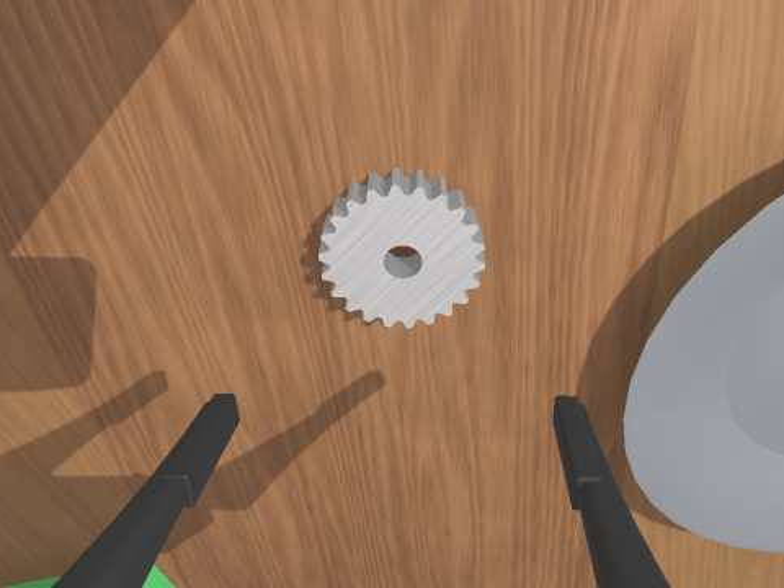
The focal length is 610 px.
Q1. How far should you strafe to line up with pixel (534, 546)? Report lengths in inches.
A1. 2 inches to the right.

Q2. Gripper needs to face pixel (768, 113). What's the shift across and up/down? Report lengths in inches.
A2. 5 inches to the right; 2 inches up.

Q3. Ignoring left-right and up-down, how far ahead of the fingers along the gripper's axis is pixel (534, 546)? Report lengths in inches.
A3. 4 inches.

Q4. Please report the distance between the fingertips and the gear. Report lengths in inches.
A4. 3 inches.

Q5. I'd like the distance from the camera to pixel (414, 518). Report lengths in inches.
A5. 12 inches.

